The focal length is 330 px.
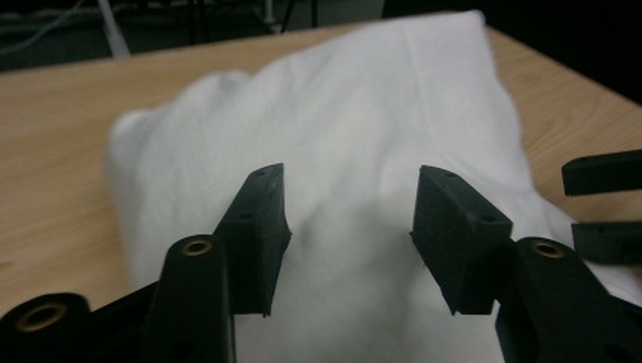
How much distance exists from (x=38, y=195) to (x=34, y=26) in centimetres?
184.9

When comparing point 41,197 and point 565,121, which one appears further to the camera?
point 565,121

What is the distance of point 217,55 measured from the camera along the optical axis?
335mm

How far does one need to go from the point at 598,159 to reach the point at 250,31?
173.9 centimetres

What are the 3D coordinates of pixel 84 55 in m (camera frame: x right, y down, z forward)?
(-1.030, -0.551, 1.415)

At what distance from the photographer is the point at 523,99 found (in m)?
0.34

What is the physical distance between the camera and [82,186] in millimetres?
206

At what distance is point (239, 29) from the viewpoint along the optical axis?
5.503ft

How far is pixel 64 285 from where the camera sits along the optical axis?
165mm

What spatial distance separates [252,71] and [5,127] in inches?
7.60

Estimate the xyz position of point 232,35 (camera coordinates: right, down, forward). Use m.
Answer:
(-0.439, -0.725, 1.620)

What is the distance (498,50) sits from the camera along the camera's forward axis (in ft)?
1.37

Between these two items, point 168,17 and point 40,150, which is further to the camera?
point 168,17

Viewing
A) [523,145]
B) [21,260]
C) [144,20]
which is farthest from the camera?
[144,20]

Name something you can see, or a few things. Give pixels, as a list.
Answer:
- cloth (341, 114)

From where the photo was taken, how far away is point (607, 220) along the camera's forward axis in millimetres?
237

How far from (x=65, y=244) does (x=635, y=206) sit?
1.273 ft

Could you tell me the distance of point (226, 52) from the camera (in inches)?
13.46
